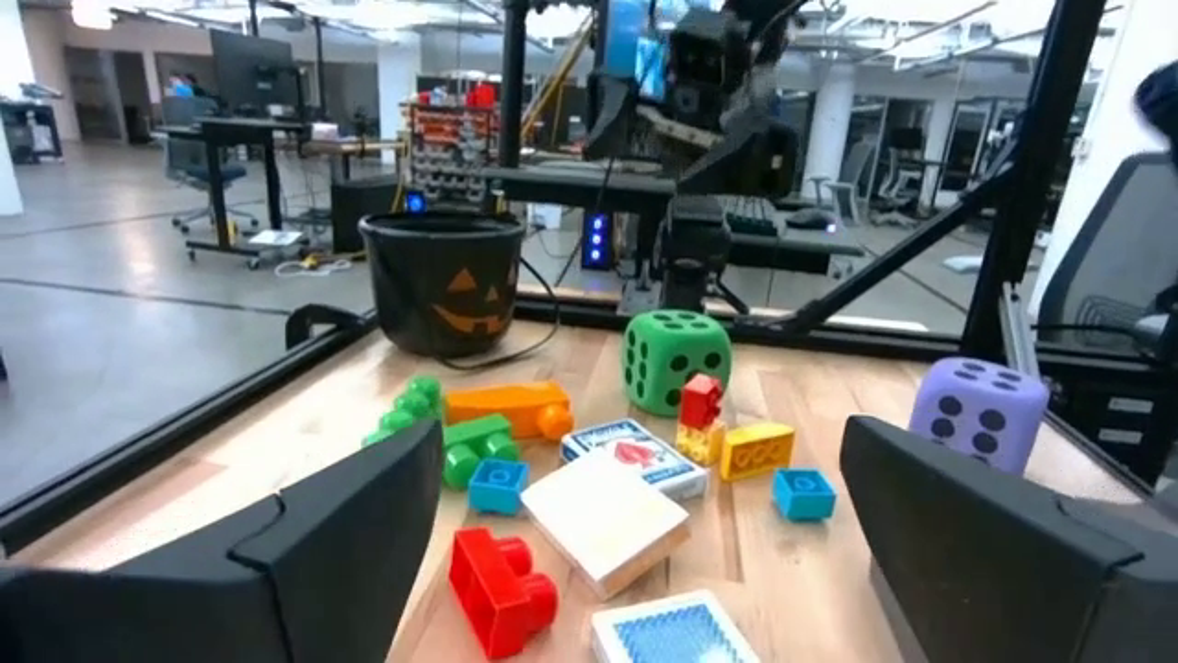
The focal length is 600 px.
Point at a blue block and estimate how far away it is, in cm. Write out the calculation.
Position in the image: (803, 494)
Endpoints: (773, 495), (834, 495)
Size in pixels = 834 − 773 = 61 px
Real size ≈ 4.0 cm
Distance = focal length × real size / size in pixels = 600 × 4.0 / 61 = 39.3 cm
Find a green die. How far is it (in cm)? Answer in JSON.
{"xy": [676, 347], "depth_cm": 51.8}
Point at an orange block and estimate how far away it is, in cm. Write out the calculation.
Position in the image: (534, 402)
Endpoints: (446, 411), (569, 411)
Size in pixels = 569 − 446 = 123 px
Real size ≈ 10.0 cm
Distance = focal length × real size / size in pixels = 600 × 10.0 / 123 = 48.8 cm
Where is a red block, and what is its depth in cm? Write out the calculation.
Position in the image: (702, 389)
Endpoints: (700, 374), (700, 428)
Size in pixels = 428 − 374 = 54 px
Real size ≈ 4.1 cm
Distance = focal length × real size / size in pixels = 600 × 4.1 / 54 = 45.6 cm
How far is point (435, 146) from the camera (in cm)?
525.7
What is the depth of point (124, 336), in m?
2.749
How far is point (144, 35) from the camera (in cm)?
507.4
